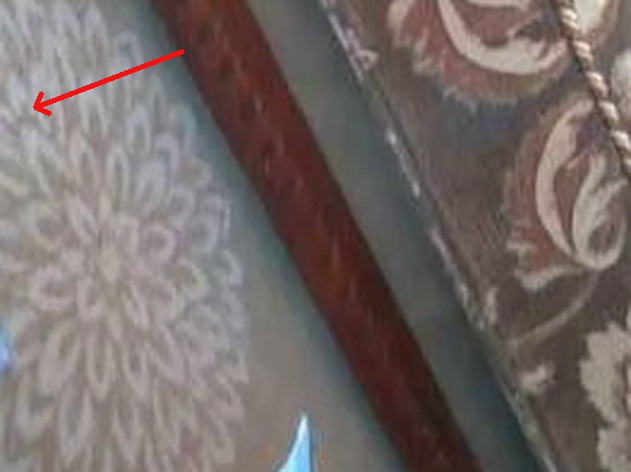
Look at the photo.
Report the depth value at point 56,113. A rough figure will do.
76 cm.
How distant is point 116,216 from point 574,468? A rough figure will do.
51 cm.
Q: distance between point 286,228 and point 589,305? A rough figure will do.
31 cm.
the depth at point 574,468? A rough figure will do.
85 cm.
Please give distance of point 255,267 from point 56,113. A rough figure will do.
30 cm.
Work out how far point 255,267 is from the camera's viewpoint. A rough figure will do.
97 cm.
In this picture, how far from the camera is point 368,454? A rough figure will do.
108 cm.
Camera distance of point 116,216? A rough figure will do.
79 cm.
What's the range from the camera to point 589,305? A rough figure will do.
78 cm.
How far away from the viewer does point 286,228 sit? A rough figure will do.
88 cm.
